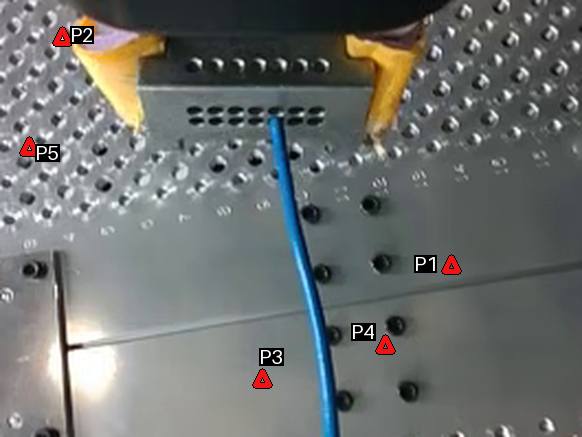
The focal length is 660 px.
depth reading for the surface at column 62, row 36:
35.7 centimetres
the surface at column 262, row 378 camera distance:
31.7 centimetres
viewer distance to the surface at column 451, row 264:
32.5 centimetres
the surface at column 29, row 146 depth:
34.4 centimetres
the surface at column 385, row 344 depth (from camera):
31.8 centimetres
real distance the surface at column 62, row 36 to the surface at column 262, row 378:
21.3 centimetres
